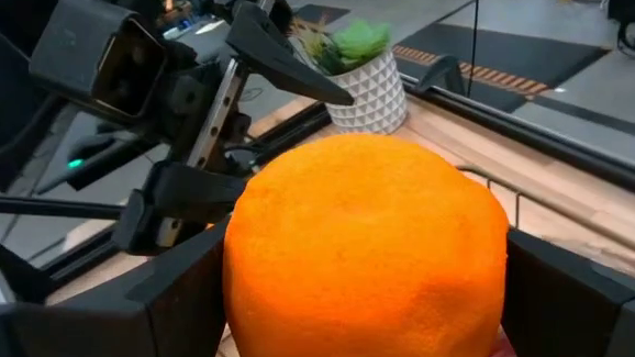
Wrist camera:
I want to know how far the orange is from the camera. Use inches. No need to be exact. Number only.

3

